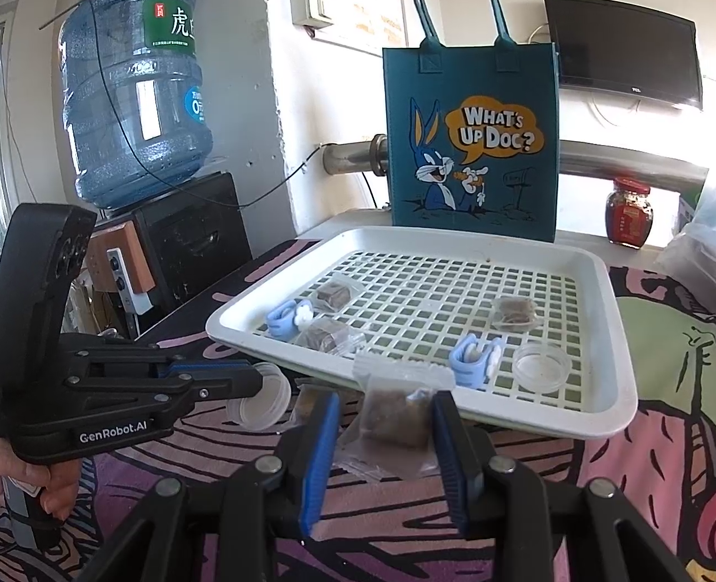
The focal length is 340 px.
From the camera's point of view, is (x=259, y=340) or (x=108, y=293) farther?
(x=108, y=293)

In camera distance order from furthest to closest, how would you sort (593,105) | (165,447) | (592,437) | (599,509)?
(593,105)
(165,447)
(592,437)
(599,509)

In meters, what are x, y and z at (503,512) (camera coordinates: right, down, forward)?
(0.032, 0.049, 0.059)

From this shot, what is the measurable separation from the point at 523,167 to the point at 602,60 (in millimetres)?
1210

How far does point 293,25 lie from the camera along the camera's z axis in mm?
479

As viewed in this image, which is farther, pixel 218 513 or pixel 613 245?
pixel 613 245

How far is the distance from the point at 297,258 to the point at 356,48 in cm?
60.5

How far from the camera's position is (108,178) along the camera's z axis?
14.86 inches

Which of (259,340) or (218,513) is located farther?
(259,340)

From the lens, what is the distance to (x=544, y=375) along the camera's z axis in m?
0.194

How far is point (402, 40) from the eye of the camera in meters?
0.868

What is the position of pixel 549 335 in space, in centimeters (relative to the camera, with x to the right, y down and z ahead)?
(14.7, 3.3, 23.2)

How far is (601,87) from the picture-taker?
0.959 meters

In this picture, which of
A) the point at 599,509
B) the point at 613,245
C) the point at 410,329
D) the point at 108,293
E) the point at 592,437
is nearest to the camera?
the point at 599,509

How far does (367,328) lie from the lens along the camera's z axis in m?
0.279

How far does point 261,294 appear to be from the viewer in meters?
0.319

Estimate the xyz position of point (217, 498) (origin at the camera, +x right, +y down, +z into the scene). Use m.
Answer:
(-0.035, 0.049, 0.067)

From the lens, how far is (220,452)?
0.190 meters

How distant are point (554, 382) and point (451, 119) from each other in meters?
0.401

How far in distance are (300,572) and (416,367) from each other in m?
0.114

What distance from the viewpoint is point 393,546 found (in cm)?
12.8

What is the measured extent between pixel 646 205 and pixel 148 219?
0.717 m

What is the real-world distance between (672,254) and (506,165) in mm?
258
